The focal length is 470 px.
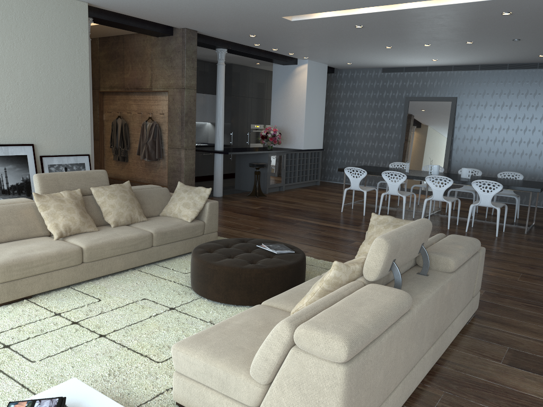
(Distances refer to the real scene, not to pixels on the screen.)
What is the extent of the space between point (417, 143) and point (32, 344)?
9907mm

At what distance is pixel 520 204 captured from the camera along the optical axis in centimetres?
1024

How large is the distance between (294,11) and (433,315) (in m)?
4.75

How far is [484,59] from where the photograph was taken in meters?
9.58

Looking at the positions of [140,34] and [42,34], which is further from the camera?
[140,34]

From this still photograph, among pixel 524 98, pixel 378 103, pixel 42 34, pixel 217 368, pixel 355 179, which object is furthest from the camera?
pixel 378 103

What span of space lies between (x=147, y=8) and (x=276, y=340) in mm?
5759

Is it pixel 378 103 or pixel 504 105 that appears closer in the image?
pixel 504 105

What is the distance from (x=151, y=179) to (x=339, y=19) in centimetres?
438

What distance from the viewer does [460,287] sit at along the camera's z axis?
330 centimetres

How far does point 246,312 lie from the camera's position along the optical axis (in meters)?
2.85

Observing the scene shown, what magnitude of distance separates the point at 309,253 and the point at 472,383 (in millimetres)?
2930

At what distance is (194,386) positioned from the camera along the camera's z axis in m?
2.38

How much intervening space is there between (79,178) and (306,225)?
3492 mm

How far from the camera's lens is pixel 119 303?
12.6ft

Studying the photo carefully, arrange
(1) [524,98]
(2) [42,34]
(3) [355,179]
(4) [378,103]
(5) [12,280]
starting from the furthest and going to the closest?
(4) [378,103], (1) [524,98], (3) [355,179], (2) [42,34], (5) [12,280]

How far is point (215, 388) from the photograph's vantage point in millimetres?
2300

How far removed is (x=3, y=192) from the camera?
5.58m

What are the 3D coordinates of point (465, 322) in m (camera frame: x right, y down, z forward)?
(1.50, 0.92, 3.62)

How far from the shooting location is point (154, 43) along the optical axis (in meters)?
8.15

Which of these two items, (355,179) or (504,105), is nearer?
(355,179)

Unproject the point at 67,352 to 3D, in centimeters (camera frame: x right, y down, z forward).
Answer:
(-131, 96, 301)

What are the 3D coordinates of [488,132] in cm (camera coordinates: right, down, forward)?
(481, -158, 1045)
